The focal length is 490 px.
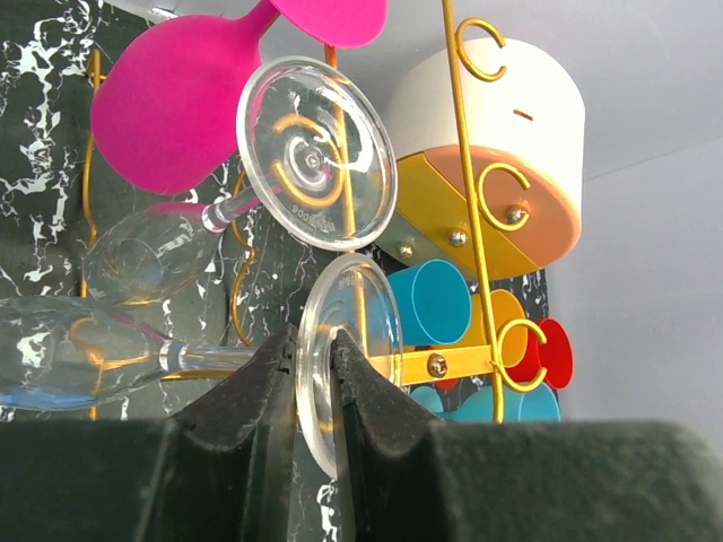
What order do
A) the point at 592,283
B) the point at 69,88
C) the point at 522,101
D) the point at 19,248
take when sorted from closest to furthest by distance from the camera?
the point at 19,248
the point at 69,88
the point at 522,101
the point at 592,283

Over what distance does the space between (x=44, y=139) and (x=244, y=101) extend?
0.37 m

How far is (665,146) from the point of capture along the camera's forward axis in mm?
855

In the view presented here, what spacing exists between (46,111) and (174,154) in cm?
25.0

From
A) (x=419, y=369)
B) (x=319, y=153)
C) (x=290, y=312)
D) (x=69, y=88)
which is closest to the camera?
(x=319, y=153)

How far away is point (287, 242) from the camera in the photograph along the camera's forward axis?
566 mm

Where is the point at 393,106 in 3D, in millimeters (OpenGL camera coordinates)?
(36, 192, -576)

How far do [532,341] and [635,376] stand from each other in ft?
1.34

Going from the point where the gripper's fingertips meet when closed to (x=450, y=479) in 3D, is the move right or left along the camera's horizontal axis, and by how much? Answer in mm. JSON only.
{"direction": "right", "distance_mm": 21}

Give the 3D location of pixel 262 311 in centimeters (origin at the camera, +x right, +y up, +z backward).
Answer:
(-10.9, -4.4, -52.7)

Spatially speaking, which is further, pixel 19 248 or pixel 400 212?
pixel 400 212

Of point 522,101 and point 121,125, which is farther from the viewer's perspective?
point 522,101

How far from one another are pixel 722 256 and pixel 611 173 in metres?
0.23

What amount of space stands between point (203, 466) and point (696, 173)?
3.259ft

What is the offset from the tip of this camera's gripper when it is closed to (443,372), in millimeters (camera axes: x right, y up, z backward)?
(48, -21, -49)

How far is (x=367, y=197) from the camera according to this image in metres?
0.18

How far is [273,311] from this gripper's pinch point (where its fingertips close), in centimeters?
39.9

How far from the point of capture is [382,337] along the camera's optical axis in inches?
6.89

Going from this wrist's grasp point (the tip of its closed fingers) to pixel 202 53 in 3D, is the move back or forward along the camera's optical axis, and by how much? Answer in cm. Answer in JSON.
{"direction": "forward", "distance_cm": 7.4}

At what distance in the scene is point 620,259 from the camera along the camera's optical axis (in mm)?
909

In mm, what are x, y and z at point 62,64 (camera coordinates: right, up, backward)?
(-277, 192, -429)

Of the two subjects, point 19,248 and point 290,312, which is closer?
point 19,248

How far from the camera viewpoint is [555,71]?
0.54 m

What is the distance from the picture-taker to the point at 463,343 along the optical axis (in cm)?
52.6

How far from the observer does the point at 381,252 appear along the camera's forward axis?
0.66m

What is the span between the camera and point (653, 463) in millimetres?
33
